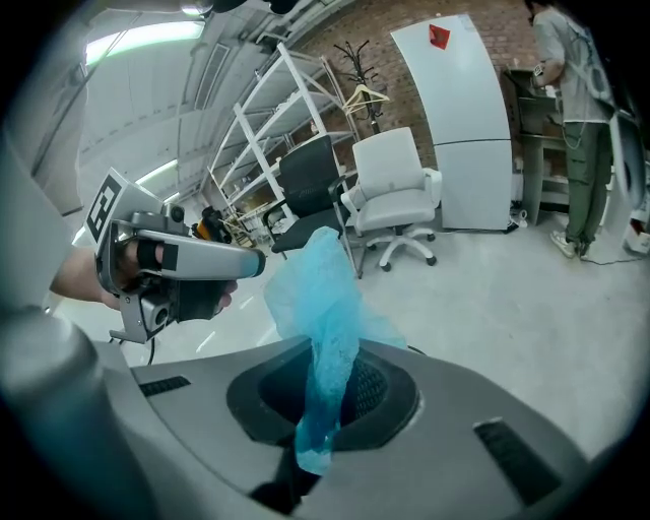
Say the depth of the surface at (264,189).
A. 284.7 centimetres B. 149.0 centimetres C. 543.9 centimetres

A

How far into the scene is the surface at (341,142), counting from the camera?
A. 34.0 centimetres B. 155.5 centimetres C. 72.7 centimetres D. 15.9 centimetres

B

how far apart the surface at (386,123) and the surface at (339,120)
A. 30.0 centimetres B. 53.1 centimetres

B

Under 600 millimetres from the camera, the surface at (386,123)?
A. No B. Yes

A

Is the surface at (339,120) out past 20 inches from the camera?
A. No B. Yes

B

